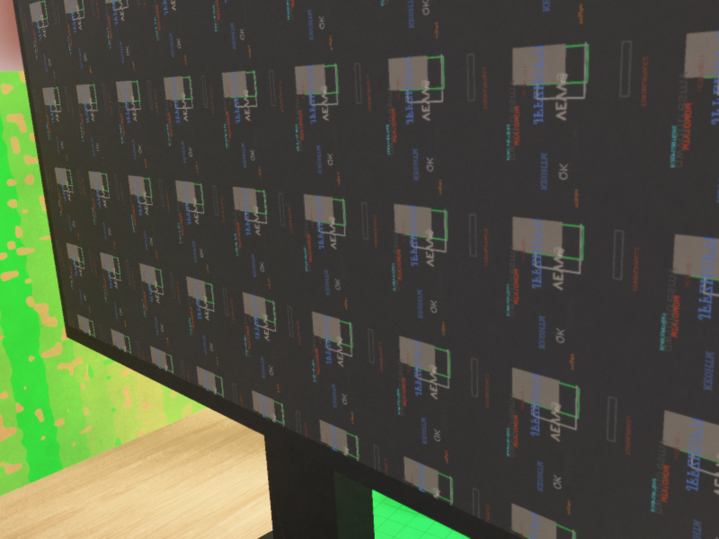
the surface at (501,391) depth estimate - 24.9 centimetres
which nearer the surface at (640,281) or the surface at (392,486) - the surface at (640,281)
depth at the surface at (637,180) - 19.9 centimetres
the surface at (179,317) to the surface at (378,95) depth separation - 14.2 centimetres
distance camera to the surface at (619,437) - 22.0 centimetres
